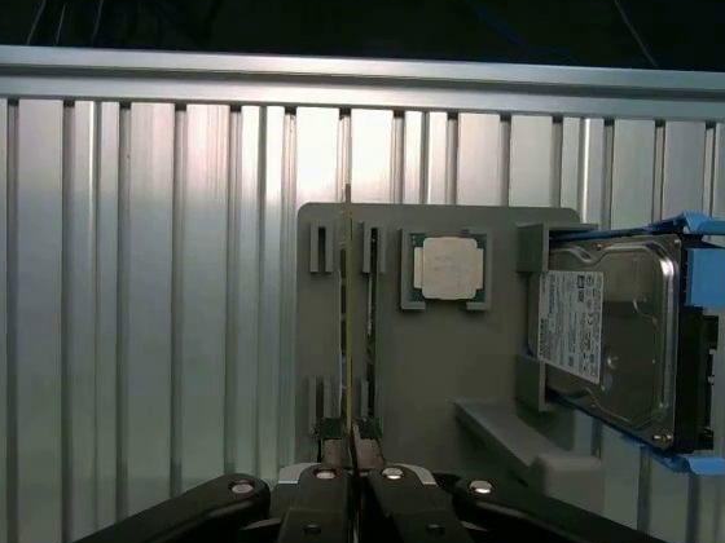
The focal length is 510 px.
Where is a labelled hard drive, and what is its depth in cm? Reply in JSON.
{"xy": [619, 341], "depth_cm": 26.1}
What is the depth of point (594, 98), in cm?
38.0
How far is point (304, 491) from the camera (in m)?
0.100
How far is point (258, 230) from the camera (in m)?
0.374
